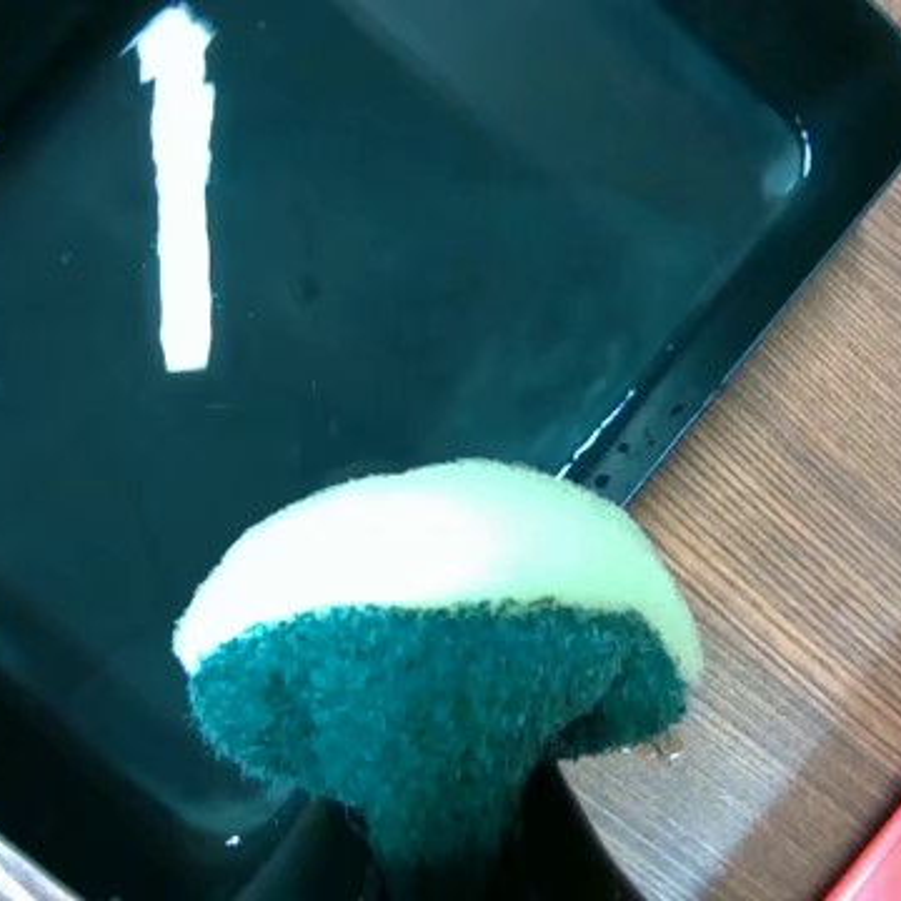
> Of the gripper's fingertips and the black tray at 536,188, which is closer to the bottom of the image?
the gripper's fingertips
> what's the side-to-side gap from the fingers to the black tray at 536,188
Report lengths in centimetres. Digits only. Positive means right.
+2.5
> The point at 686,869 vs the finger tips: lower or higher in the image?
lower
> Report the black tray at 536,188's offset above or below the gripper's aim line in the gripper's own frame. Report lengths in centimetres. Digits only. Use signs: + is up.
+4.0
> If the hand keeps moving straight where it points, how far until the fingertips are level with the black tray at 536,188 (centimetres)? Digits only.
16.0
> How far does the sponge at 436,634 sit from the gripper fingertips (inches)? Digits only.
1.6
